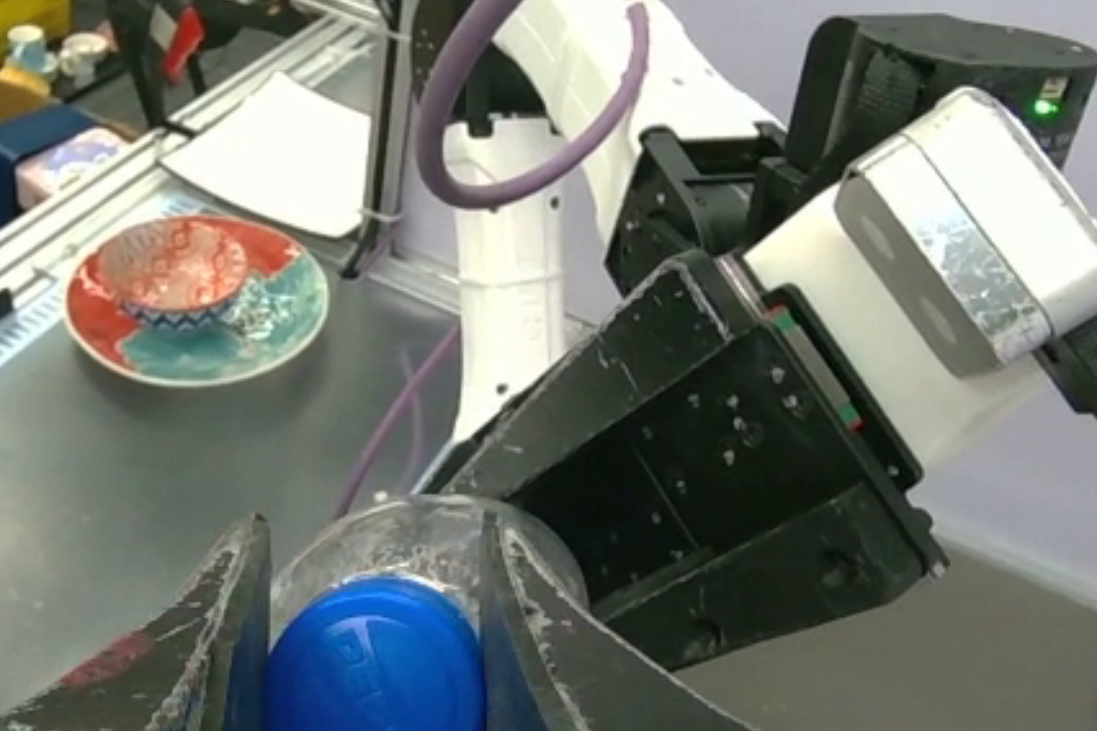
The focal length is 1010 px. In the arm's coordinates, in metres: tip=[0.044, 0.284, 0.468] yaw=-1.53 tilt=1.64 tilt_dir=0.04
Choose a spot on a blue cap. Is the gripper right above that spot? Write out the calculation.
Blue cap: pixel (374, 703)
Where the gripper would land: below the image
Offset right in the image ≈ -0.002 m
Offset up in the image ≈ -0.030 m (measured parallel to the ground, though from here the point appears above the landing spot)
Image right, in the arm's axes = (cos(yaw), sin(yaw)) = (cos(-1.53), sin(-1.53)) = (0.041, -0.999)
Image up, in the arm's axes = (-sin(yaw), cos(yaw)) = (0.999, 0.041)
Move = offset right * image right + offset up * image up = -0.002 * (0.041, -0.999) + (-0.030) * (0.999, 0.041) = (-0.030, 0.001) m
Goal = tip + move = (0.044, 0.284) + (-0.030, 0.001) = (0.014, 0.285) m
Length of the move = sqrt((-0.030)^2 + 0.001^2) = 0.030 m
Lined up (within 0.02 m)? 0.030 >= 0.02, so no
